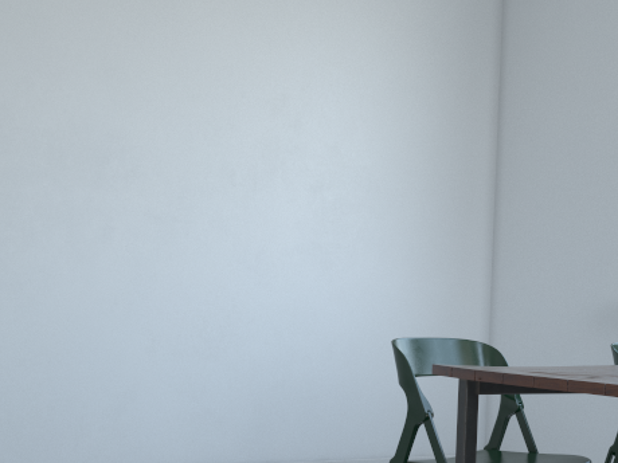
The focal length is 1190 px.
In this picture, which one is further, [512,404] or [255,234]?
[255,234]

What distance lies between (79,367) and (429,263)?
2.38 metres

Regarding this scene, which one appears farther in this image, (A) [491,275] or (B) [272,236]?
(A) [491,275]

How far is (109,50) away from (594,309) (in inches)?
125

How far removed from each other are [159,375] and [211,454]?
1.88 ft

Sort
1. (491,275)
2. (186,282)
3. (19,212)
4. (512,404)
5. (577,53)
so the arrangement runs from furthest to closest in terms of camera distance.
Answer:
1. (491,275)
2. (577,53)
3. (186,282)
4. (19,212)
5. (512,404)

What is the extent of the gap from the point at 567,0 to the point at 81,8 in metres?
2.97

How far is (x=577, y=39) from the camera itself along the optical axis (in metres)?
7.36

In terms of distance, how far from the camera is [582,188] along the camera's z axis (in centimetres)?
721

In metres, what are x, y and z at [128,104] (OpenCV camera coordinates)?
(-0.99, -0.70, 6.74)

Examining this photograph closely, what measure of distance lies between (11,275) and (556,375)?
12.3 ft

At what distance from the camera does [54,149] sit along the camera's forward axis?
6.53 m

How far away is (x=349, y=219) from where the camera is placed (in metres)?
7.41

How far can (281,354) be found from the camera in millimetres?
7151

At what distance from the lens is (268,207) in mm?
7140

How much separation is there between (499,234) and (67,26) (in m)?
3.08

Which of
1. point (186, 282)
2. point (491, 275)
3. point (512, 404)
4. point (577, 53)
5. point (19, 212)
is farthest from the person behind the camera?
point (491, 275)

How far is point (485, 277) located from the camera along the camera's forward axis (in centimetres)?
791

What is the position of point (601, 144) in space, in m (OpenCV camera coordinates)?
(1.76, -0.53, 7.10)

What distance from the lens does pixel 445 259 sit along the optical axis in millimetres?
7759

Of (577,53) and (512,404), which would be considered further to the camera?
(577,53)

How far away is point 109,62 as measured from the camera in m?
6.70

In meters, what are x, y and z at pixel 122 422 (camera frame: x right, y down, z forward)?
(-1.03, 1.06, 6.66)
